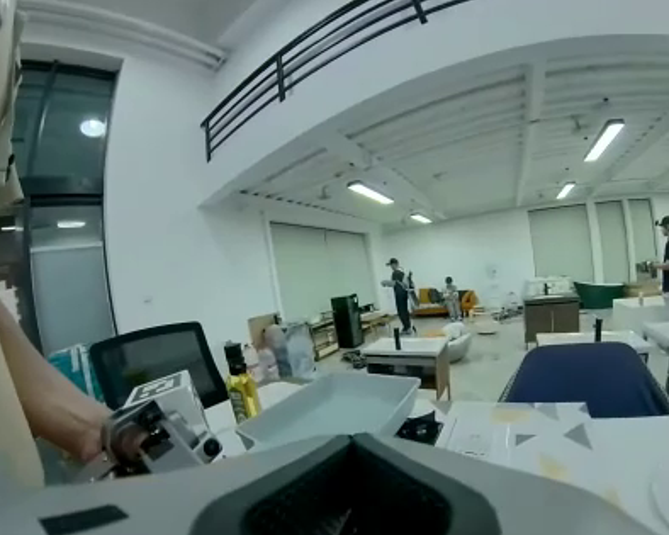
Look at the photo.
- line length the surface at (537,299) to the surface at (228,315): 4.50 m
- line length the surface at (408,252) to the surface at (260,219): 4.06 m
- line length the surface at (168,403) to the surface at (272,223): 4.50 m
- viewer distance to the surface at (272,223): 4.50 m
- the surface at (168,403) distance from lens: 0.19 m
